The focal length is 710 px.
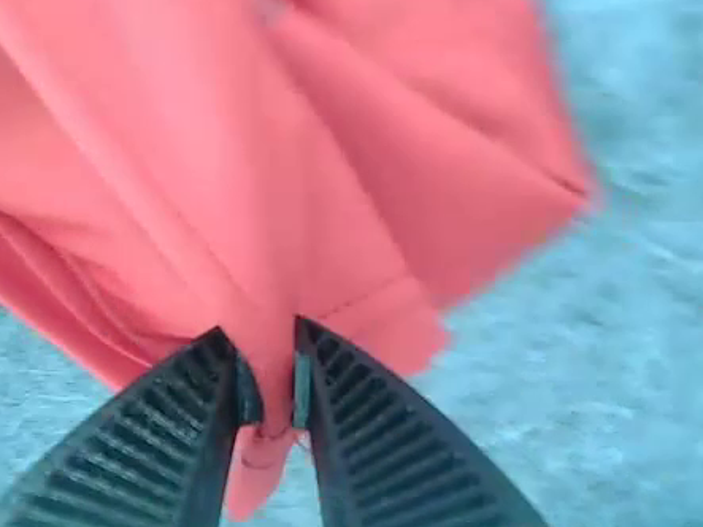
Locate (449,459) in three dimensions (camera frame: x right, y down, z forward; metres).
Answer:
(0.013, 0.026, 0.098)

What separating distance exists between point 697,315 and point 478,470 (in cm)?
14.2

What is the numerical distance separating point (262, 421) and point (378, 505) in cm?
4.4

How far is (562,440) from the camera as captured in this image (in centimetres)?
24.0

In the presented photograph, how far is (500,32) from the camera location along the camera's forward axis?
0.159 metres

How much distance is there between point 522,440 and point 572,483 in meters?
0.027

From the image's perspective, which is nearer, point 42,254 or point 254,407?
point 254,407

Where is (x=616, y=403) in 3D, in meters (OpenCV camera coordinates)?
(0.083, 0.044, 0.231)

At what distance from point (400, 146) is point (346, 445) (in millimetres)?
88

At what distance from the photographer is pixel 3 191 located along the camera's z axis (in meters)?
0.172

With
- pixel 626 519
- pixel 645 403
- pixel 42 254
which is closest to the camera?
pixel 42 254

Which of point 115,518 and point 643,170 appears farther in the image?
point 643,170

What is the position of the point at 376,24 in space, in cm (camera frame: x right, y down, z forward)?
(0.6, -5.4, 15.8)

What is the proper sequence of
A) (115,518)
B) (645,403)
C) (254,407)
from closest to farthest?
1. (115,518)
2. (254,407)
3. (645,403)

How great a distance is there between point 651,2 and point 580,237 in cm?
6.3

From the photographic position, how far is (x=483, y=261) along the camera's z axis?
7.48 inches

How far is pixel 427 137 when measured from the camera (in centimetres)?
16.9

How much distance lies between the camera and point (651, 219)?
19.3 cm

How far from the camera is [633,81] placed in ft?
0.562

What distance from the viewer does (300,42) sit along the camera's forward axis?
159 mm

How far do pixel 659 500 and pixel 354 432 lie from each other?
19.1cm

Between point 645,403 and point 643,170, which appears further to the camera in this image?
point 645,403

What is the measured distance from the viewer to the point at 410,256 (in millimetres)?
190
